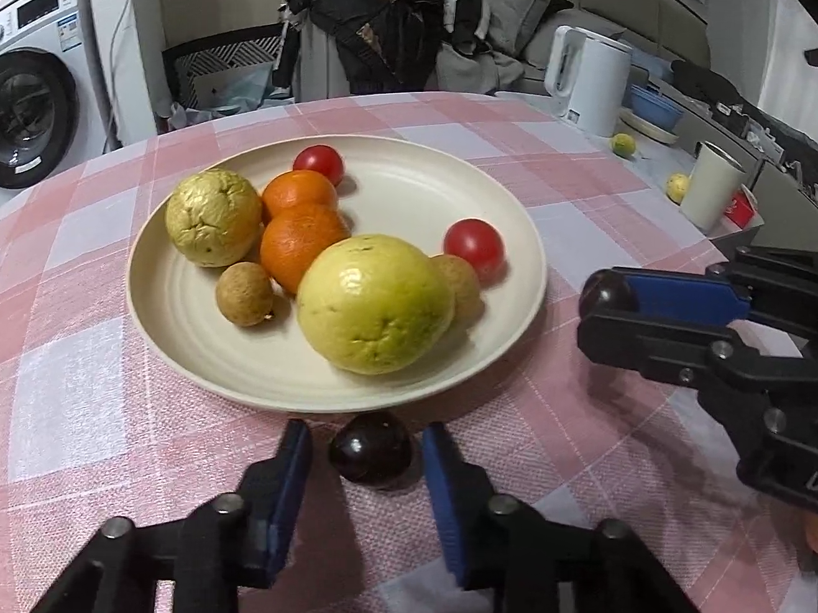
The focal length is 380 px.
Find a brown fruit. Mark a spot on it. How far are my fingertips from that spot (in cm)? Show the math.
Where the fingertips would meet: pixel (365, 431), depth: about 13.1 cm
Brown fruit: pixel (243, 291), depth: about 14.2 cm
Ahead = object depth - fingertip depth = 14.2 - 13.1 = 1.1 cm
Right of the fingertips: about -4.7 cm
Down from the fingertips: about -5.0 cm
Straight-line distance = sqrt(ahead^2 + right^2 + down^2) = sqrt(1.1^2 + (-4.7)^2 + (-5.0)^2) = 6.9 cm
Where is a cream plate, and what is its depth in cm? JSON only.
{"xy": [408, 190], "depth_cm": 22.2}
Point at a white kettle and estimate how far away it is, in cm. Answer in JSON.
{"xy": [588, 64], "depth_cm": 50.6}
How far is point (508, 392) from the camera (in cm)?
14.3
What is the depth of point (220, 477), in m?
0.12
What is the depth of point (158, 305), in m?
0.15
